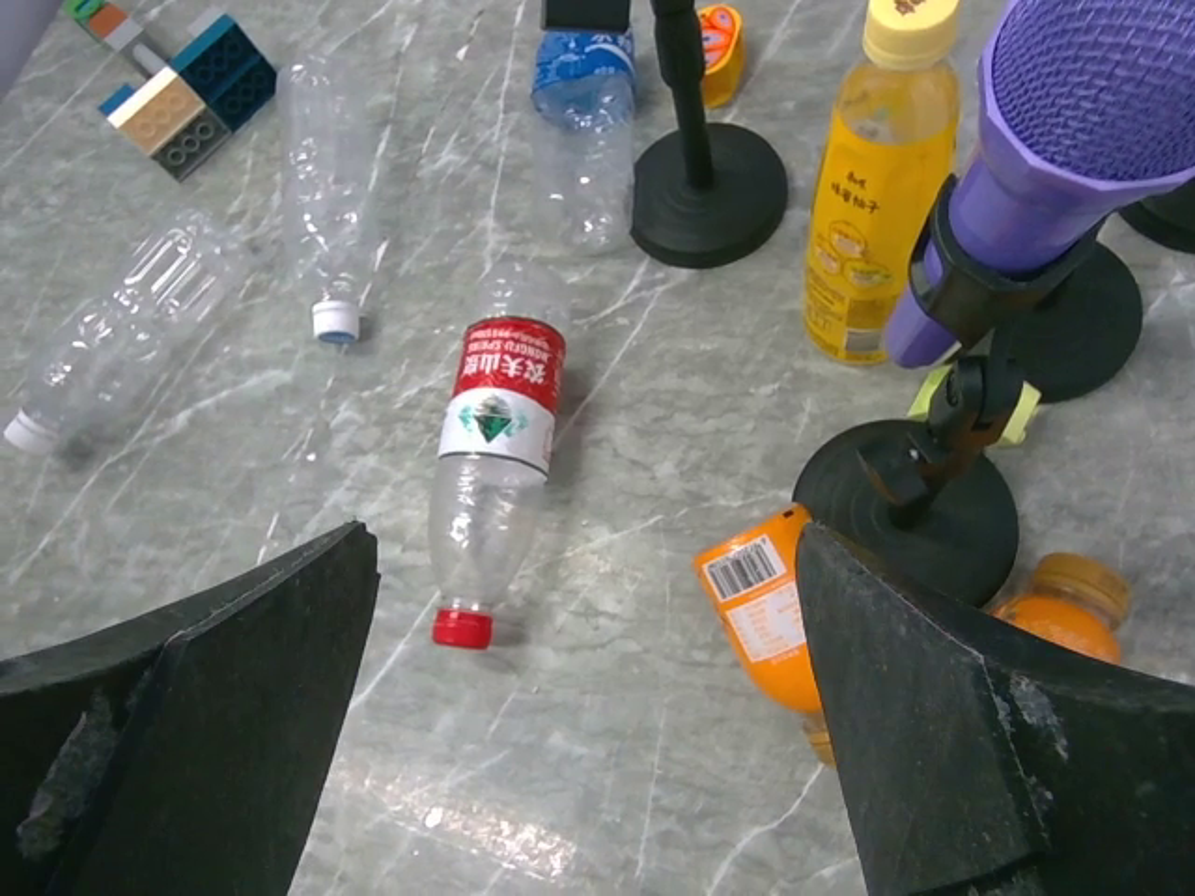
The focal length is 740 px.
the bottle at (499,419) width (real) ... 62mm.
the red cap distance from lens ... 388mm.
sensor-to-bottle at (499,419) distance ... 406mm.
